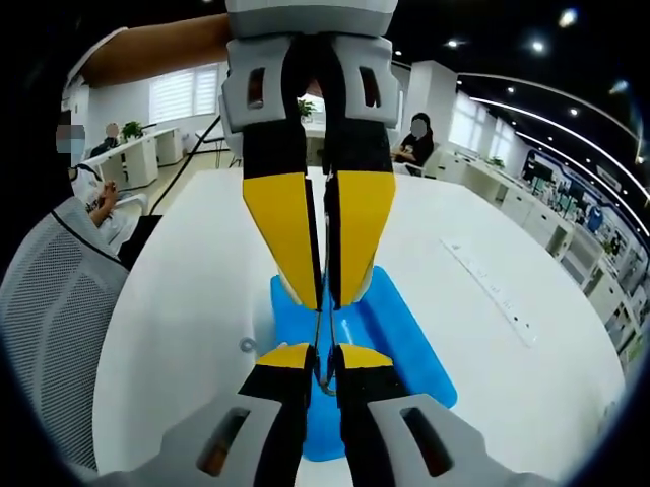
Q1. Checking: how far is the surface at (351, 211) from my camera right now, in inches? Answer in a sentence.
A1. The surface at (351, 211) appears at a camera distance of 3 in.

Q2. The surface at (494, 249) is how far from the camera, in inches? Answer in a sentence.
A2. The surface at (494, 249) has a depth from the camera of 17 in.

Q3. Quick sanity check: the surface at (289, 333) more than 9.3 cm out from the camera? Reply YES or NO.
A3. YES

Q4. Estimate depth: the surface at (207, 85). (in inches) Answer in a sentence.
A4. The distance from the camera to the surface at (207, 85) is 110 in.

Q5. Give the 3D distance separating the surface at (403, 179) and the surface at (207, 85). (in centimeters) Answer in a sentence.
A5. The surface at (403, 179) and the surface at (207, 85) sit about 442 cm from each other.

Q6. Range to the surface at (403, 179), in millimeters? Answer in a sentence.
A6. From the viewpoint of this photo, the surface at (403, 179) is 749 mm away.

